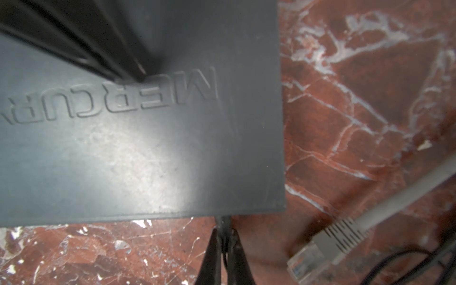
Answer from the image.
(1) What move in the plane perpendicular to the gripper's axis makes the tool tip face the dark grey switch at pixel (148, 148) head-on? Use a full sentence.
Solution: Depth aside, aligning with the dark grey switch at pixel (148, 148) needs a move of 0.032 metres to the left and 0.054 metres up.
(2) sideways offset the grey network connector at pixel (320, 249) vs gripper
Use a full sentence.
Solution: The left-right offset of the grey network connector at pixel (320, 249) with respect to the end effector is 0.054 metres to the right.
